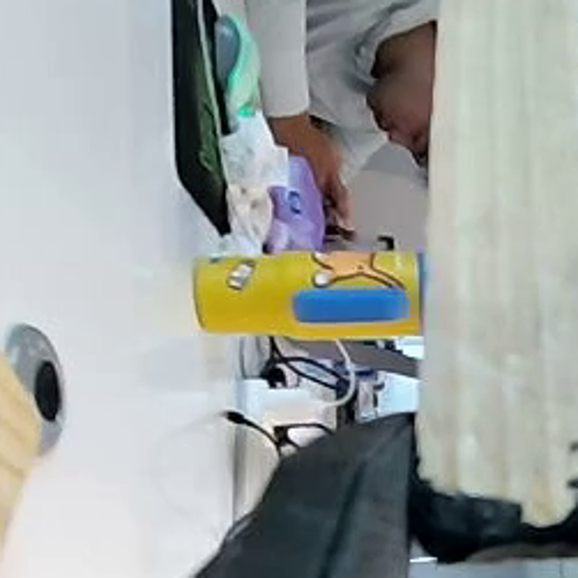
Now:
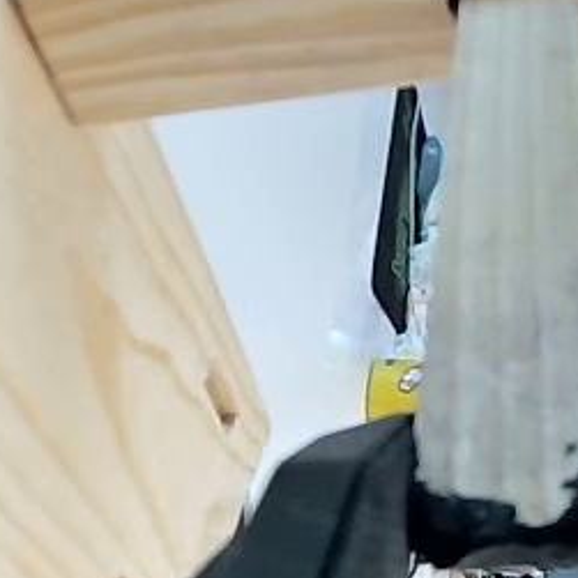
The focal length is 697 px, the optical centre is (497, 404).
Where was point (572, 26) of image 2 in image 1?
moved
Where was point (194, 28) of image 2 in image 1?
out of view
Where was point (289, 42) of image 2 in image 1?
out of view
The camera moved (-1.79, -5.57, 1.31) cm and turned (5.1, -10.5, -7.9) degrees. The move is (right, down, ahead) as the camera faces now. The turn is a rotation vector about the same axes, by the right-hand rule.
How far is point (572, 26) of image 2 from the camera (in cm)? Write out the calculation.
Match in image 1: it moved, so can't triangulate
Depth by eye ~ 11.5 cm
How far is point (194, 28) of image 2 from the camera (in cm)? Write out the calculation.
Match in image 1: out of view, so can't triangulate
Depth by eye ~ 12.9 cm
